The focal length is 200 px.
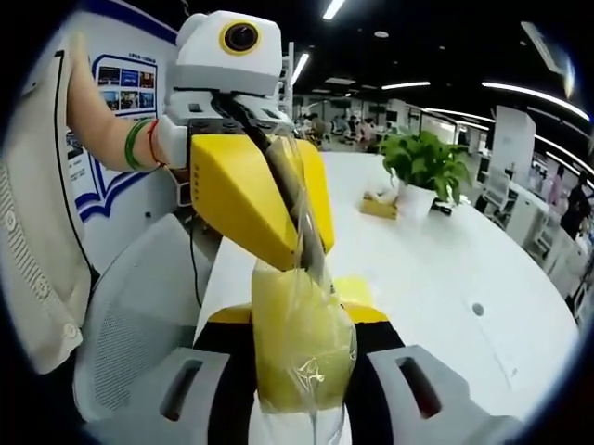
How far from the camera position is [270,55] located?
0.335 feet

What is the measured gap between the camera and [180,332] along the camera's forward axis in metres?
0.280

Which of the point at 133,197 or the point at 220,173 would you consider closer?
the point at 220,173

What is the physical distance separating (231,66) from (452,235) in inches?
29.74

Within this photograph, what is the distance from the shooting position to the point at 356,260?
18.14 inches

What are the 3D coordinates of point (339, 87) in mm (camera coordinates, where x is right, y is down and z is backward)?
(1157, -3721, -4541)

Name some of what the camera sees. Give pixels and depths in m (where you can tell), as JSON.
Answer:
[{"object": "green plant", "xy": [421, 167], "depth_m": 0.484}, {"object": "yellow block", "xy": [297, 348]}, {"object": "white counter", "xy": [437, 277], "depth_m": 0.383}, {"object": "clear bag", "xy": [305, 372]}]

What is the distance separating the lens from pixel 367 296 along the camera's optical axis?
1.061 ft

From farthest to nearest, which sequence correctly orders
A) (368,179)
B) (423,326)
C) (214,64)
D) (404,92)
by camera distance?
1. (404,92)
2. (368,179)
3. (423,326)
4. (214,64)

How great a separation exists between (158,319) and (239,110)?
35.9cm

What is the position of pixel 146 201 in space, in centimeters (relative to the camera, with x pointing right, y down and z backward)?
(-151.8, -17.7, -152.4)

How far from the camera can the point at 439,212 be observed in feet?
2.245

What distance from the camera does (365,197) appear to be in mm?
657

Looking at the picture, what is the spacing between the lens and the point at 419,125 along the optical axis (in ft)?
14.482

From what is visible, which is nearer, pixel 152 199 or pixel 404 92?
pixel 152 199

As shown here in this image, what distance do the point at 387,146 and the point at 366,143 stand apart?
4.913 metres

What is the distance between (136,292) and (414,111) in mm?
6302

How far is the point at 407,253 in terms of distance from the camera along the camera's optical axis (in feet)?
1.555
